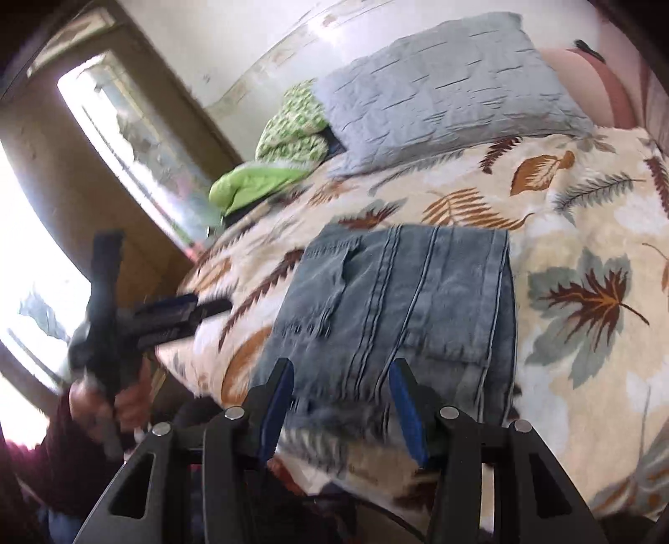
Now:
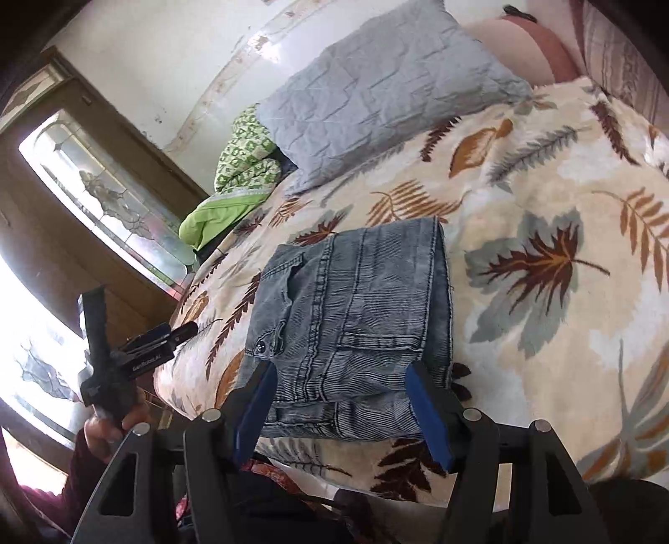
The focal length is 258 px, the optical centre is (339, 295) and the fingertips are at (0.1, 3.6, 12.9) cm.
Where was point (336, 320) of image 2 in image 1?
[398, 316]
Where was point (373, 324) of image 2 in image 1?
[438, 328]
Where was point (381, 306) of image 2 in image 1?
[448, 311]
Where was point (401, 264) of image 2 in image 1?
[470, 271]
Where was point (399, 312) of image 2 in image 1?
[466, 321]
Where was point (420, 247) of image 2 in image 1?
[490, 259]
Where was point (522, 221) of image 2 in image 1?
[581, 256]
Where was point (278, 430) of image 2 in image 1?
[306, 425]
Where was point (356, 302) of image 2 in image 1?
[421, 302]
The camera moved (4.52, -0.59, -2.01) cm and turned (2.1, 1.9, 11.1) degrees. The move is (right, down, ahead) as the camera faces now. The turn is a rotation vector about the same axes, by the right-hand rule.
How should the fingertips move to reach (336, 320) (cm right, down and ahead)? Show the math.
Same point in image 1: (398, 316)
Lens distortion: small
With the camera's turn undone = (398, 316) rotated by (-2.1, -1.9, -11.1) degrees = (393, 314)
Shift in x = 393 − 336 = 57 px
Pixels from centre = 393 − 339 = 54 px
Depth = (focal length × move right − pixels from centre × move ahead) ÷ shift = (258 × 4.52 − 54 × (-2.01)) ÷ 57 = (1166.16 − (-108.54)) ÷ 57 = 1274.7 ÷ 57 = 22.4 cm
Right of the camera = (x − centre x) × depth ÷ focal length = (336 − 339) × 22.4 ÷ 258 = -0.3 cm
Down from the camera = (y − centre y) × depth ÷ focal length = (320 − 295) × 22.4 ÷ 258 = 2.2 cm
Offset = (right, down, depth) − fingertips = (-0.3, 2.2, 22.4) − (0.1, 3.6, 12.9) = (-0.4, -1.4, 9.5) cm
If I closed now, would that point be between the fingertips? no
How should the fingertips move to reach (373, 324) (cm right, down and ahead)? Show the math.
Same point in image 1: (438, 328)
Lens distortion: too large to triangulate
Depth ≈ 20.1 cm
Right of the camera = (x − centre x) × depth ÷ focal length = (373 − 339) × 20.1 ÷ 258 = 2.6 cm
Down from the camera = (y − centre y) × depth ÷ focal length = (324 − 295) × 20.1 ÷ 258 = 2.3 cm
Offset = (right, down, depth) − fingertips = (2.6, 2.3, 20.1) − (0.1, 3.6, 12.9) = (2.5, -1.3, 7.2) cm
If I closed now, would that point be between the fingertips? no
